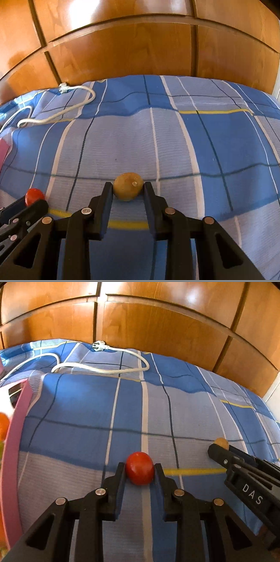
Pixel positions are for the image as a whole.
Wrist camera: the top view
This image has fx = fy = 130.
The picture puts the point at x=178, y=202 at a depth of 108 millimeters.
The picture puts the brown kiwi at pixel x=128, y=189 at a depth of 106 millimeters.
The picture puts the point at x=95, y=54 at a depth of 270 millimeters.
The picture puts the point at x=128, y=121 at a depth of 184 millimeters.
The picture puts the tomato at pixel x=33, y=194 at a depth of 101 millimeters.
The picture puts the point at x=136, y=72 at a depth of 314 millimeters.
